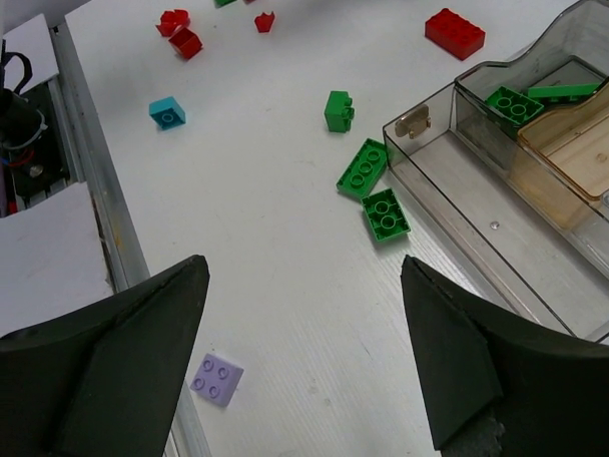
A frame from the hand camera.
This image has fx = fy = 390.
### If the box drawn around the red lego at <462, 38> is expanded until it covers the small green lego at <366, 168> too, which vertical edge of the box stays where it was, the left or right one?
right

### In the camera's view, which way, right or left, should the small green lego at <366, 168> be pushed to move it away from the gripper?
right

